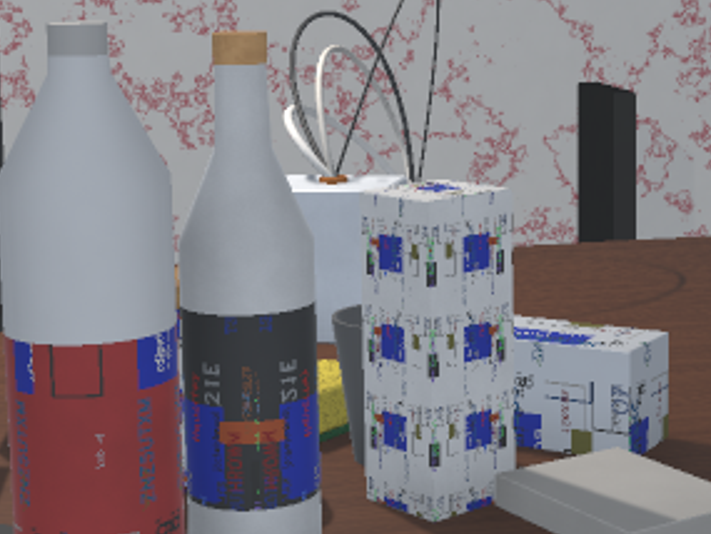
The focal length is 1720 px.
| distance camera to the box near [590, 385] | 116 cm. |
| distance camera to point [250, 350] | 95 cm. |
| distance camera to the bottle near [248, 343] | 94 cm. |
